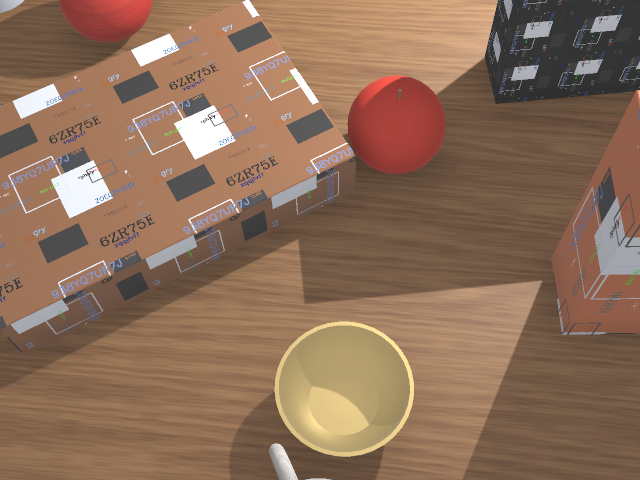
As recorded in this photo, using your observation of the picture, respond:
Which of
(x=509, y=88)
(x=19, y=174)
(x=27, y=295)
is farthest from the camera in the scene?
(x=509, y=88)

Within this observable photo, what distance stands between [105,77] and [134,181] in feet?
0.355

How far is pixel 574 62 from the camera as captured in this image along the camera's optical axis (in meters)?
0.735

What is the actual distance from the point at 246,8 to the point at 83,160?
0.200 metres

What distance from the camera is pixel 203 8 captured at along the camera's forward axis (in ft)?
2.742

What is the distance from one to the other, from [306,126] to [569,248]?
228 mm

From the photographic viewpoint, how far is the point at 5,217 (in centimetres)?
66.9

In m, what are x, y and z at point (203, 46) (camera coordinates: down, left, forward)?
(-0.166, 0.100, 0.742)

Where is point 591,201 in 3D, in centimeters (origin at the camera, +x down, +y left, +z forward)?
(-2.7, -18.7, 59.5)

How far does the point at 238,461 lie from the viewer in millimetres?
637

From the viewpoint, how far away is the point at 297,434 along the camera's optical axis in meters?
0.606

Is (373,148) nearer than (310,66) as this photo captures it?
Yes

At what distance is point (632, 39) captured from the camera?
2.345 feet

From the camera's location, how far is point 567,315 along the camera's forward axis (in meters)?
0.660

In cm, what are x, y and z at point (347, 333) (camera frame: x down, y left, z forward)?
(7.0, -2.1, 65.1)

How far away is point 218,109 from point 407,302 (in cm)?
22.1

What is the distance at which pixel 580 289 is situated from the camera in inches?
24.60

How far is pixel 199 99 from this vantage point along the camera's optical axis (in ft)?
2.351

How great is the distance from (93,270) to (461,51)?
395 mm

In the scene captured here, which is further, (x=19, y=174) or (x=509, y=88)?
(x=509, y=88)

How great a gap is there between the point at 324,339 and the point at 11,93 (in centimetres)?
38.2

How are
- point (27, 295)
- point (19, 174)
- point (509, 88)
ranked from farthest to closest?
point (509, 88) > point (19, 174) > point (27, 295)
